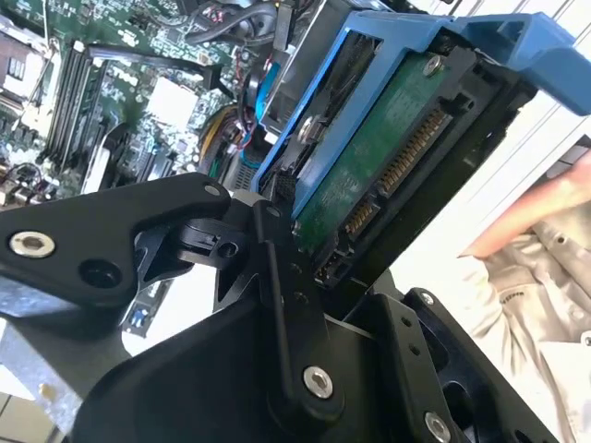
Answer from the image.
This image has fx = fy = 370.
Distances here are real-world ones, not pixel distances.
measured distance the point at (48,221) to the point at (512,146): 513 mm
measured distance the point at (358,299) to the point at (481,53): 72 mm
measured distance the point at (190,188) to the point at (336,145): 55 mm
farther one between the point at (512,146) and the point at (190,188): the point at (512,146)
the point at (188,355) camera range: 64 mm
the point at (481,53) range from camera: 84 mm
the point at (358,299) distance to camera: 110 mm
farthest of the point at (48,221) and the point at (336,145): the point at (336,145)
